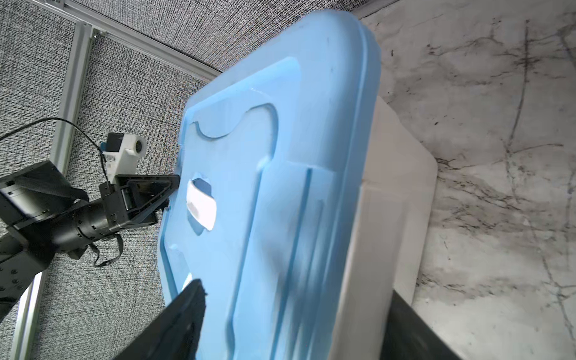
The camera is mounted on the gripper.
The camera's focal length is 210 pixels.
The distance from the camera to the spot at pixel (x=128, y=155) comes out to 13 inches.
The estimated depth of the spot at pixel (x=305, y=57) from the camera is 4 inches.
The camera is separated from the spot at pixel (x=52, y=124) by 21 inches.
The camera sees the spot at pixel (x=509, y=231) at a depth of 7 inches.
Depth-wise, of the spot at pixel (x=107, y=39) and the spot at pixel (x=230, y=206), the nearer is the spot at pixel (x=230, y=206).
